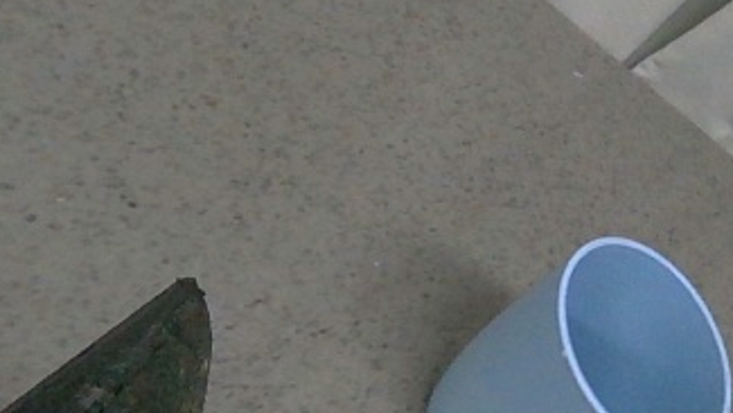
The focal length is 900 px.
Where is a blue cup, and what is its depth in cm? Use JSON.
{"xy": [578, 411], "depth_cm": 28.3}
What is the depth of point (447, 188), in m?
0.443
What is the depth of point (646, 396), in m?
0.345
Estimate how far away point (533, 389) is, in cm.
29.8
